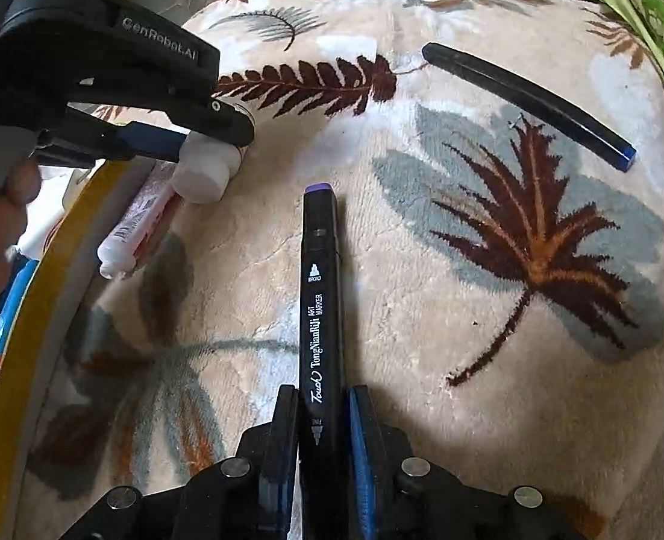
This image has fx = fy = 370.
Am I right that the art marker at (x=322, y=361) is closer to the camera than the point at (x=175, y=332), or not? Yep.
